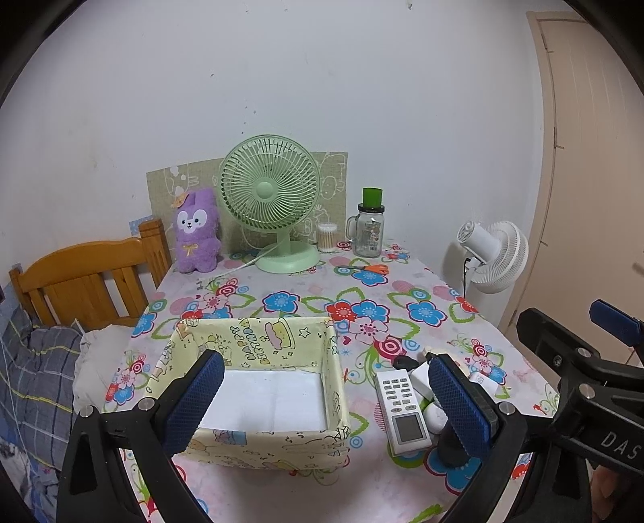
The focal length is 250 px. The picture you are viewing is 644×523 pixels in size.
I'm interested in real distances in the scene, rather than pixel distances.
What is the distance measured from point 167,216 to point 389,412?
0.734 metres

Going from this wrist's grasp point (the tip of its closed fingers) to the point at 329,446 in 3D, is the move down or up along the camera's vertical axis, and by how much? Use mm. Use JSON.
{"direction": "down", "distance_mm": 103}

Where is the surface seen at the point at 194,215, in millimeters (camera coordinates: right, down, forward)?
(-340, -173, 568)

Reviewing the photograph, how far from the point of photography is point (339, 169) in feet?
2.231

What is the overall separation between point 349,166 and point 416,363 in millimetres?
579

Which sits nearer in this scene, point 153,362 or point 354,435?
point 354,435

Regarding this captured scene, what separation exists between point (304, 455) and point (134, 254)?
28.67 inches

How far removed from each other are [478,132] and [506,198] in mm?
359

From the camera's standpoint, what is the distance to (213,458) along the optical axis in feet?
0.623

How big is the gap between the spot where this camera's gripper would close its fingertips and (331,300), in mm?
368

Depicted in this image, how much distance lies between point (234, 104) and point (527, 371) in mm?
893

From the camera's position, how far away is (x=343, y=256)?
68.3 centimetres

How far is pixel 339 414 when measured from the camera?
0.606ft

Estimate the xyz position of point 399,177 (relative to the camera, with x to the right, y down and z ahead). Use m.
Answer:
(0.245, -0.338, 0.728)

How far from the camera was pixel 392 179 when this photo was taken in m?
0.727

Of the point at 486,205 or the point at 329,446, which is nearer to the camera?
the point at 329,446

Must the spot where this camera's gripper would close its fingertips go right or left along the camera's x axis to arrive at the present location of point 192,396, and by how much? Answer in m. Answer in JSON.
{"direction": "left", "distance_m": 0.049}

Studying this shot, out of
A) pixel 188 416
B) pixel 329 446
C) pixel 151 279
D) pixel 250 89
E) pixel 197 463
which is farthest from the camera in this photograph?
pixel 151 279

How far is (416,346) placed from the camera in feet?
1.232

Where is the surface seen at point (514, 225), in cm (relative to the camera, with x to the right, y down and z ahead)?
(68.5, -20.0, 68.2)

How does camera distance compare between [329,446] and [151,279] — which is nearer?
[329,446]

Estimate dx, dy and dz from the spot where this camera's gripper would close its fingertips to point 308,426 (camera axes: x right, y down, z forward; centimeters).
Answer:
(-1.8, 13.6, 12.4)

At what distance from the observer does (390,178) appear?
28.55 inches

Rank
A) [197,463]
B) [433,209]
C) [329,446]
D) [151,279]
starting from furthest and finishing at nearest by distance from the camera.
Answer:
[433,209] > [151,279] > [197,463] > [329,446]

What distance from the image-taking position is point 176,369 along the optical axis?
240mm

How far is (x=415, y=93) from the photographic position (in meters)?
0.586

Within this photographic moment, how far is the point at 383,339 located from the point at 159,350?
394 millimetres
